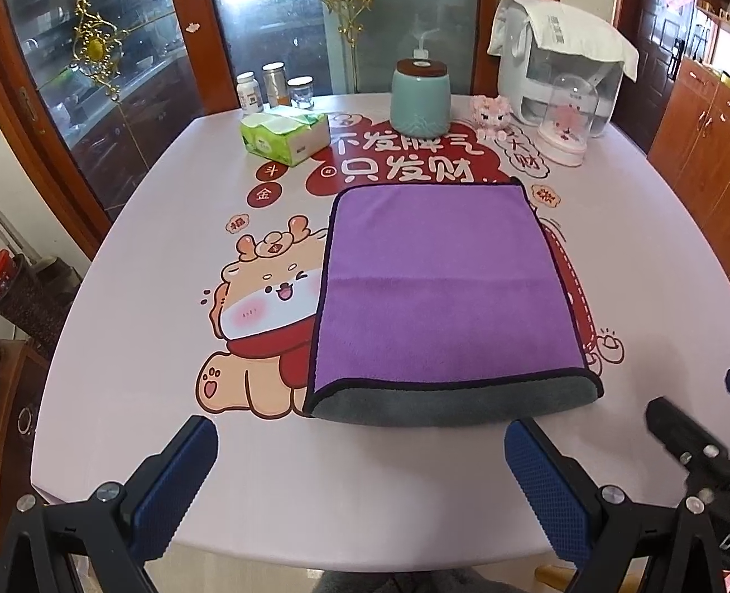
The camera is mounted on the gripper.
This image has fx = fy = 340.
pink toy position in the image = [491, 112]
pixel of the purple towel = [443, 290]
pink table pixel = [135, 335]
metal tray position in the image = Not in the image
depth at the tissue pack = 495 millimeters
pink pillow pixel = Not found
